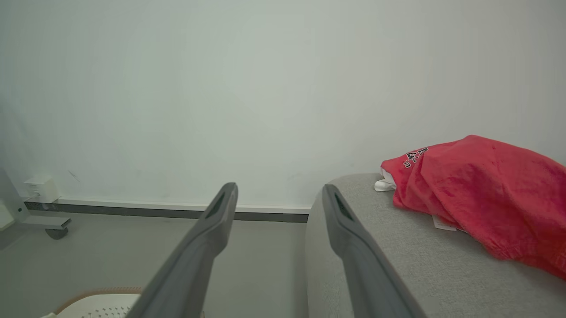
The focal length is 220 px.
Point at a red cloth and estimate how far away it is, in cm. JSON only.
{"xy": [474, 180], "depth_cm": 24.3}
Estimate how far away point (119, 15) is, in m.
0.551
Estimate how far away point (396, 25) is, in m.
0.532
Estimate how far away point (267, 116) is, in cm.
66.1
